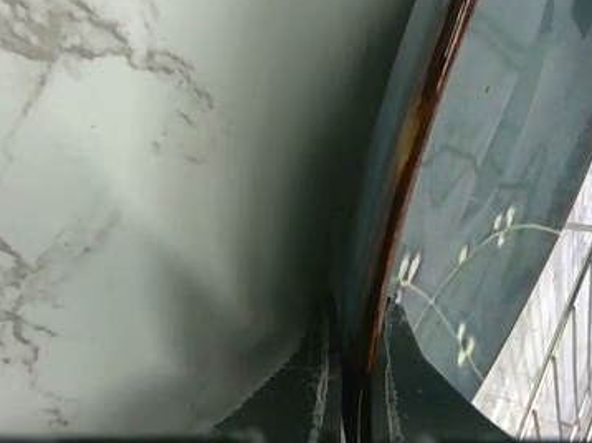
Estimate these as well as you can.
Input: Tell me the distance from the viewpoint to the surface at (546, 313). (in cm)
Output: 35.4cm.
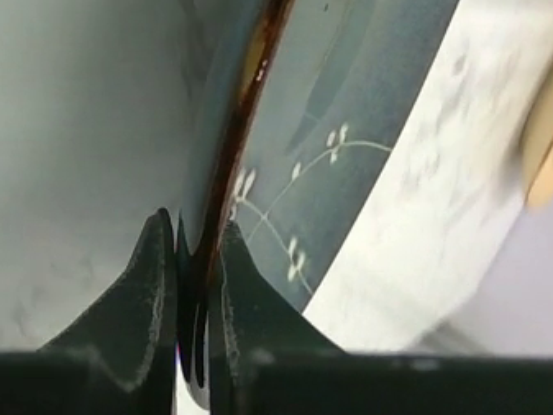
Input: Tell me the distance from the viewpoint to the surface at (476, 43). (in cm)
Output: 33.6cm.
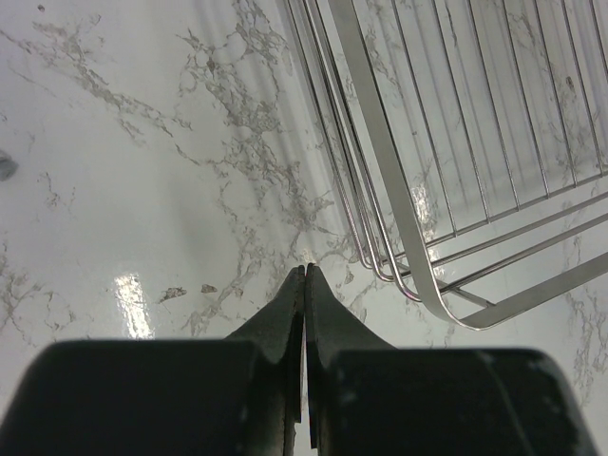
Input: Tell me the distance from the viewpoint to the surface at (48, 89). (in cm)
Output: 19.9cm.
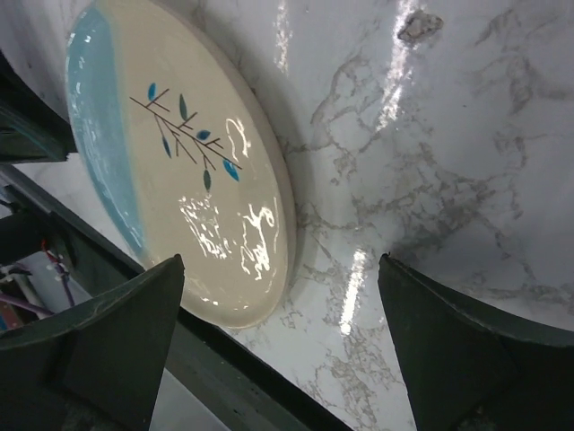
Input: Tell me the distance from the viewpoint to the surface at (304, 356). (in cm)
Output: 22.5cm.
